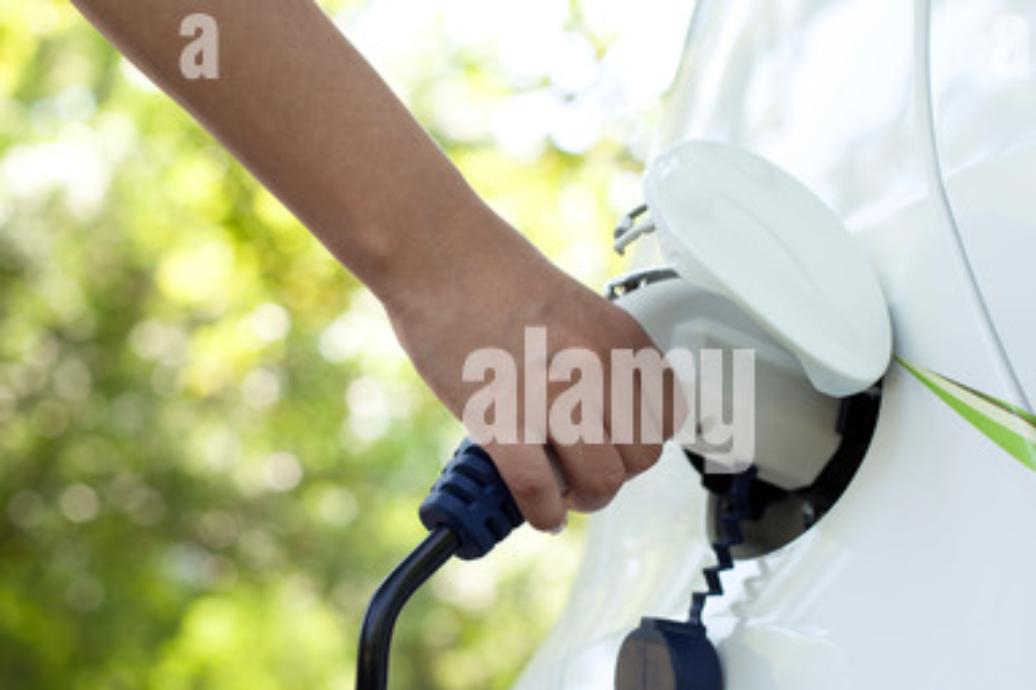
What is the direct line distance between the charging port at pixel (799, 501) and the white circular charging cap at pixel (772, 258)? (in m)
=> 0.115
